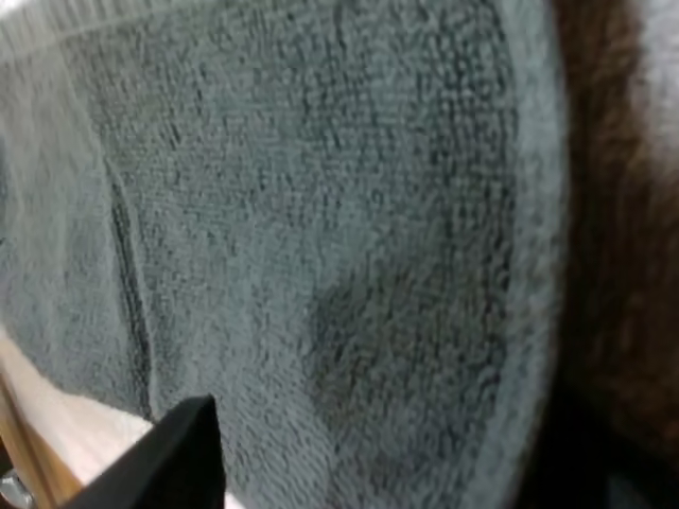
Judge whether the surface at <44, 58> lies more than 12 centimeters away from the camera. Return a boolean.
true
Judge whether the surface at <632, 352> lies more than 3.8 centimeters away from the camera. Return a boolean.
true
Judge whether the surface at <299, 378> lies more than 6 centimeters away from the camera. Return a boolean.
true
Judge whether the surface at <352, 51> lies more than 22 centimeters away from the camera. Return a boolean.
false
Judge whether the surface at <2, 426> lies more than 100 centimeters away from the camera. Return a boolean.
false
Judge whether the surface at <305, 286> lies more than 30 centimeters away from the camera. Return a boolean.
false
